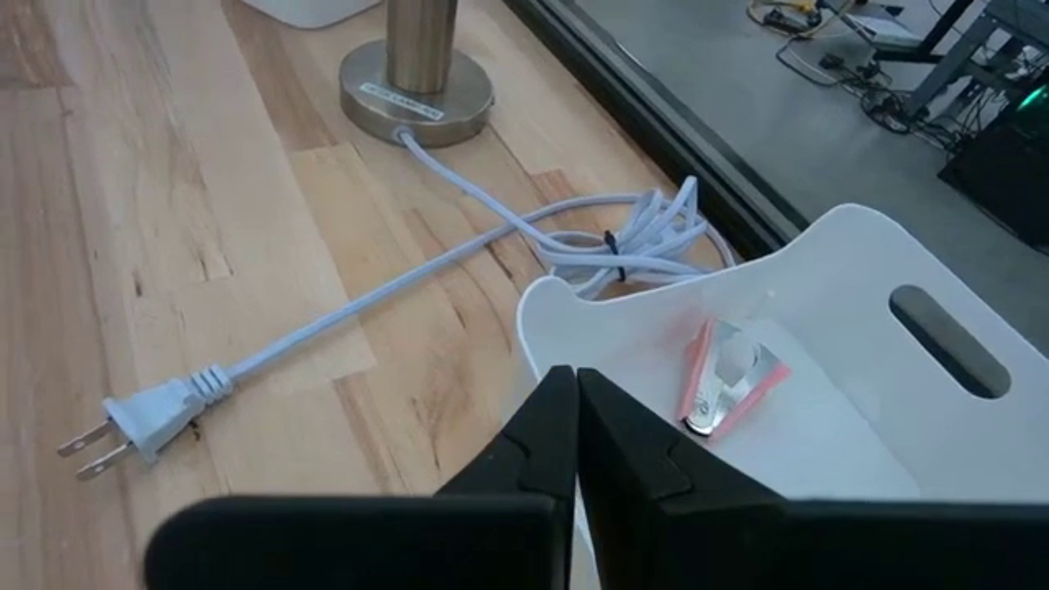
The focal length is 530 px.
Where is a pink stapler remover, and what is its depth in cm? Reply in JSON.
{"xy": [738, 369], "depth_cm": 24.6}
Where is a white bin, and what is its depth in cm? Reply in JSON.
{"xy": [869, 431], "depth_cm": 26.3}
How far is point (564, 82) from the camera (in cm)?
40.6
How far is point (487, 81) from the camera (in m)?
0.357
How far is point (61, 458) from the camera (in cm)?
18.8
